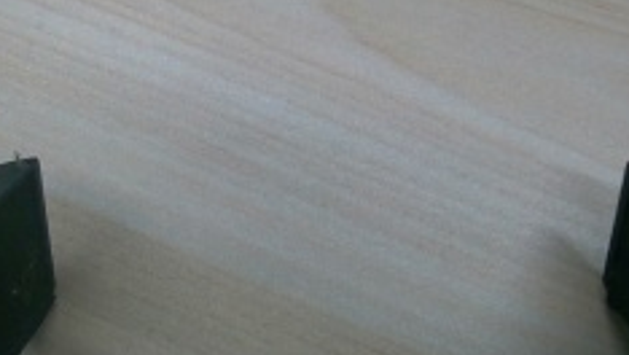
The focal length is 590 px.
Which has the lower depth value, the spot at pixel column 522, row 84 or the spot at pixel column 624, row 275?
the spot at pixel column 624, row 275
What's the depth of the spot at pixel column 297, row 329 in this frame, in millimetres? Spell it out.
ninety-seven millimetres
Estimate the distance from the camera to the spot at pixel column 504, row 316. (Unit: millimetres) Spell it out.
one hundred millimetres
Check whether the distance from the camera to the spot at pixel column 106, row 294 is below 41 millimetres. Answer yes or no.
no
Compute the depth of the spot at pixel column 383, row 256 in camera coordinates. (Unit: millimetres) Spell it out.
one hundred three millimetres
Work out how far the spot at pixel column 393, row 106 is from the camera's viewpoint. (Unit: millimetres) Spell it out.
one hundred fifteen millimetres
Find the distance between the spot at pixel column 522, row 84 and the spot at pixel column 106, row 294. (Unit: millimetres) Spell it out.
eighty-eight millimetres
